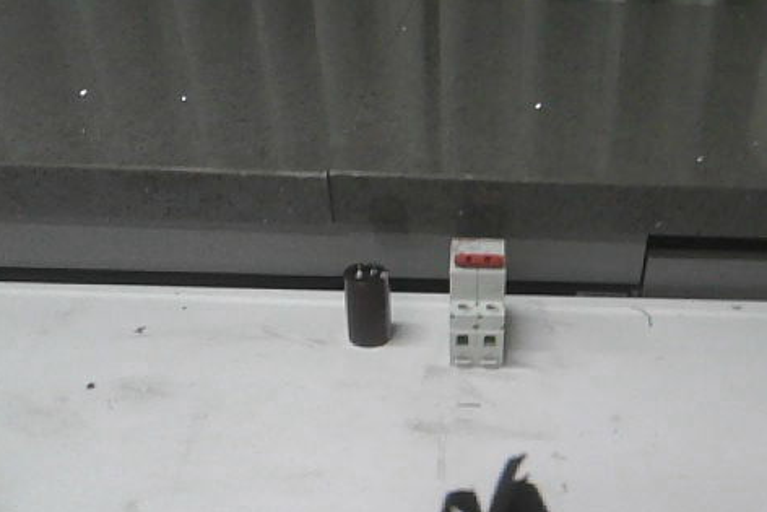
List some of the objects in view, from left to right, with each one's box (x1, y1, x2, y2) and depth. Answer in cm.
1. black cylinder: [343, 263, 392, 348]; 51.2 cm
2. white circuit breaker: [450, 239, 507, 367]; 49.5 cm

